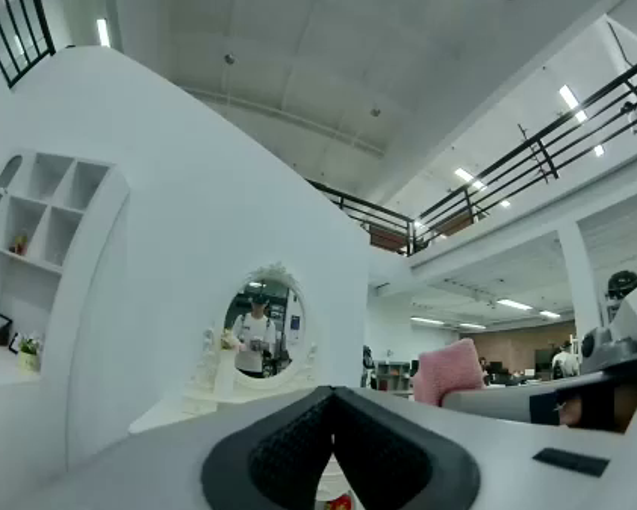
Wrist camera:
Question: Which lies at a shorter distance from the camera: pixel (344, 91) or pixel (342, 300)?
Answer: pixel (342, 300)

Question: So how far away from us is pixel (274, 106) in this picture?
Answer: about 4.52 metres

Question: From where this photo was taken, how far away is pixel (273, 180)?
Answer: about 1.57 metres

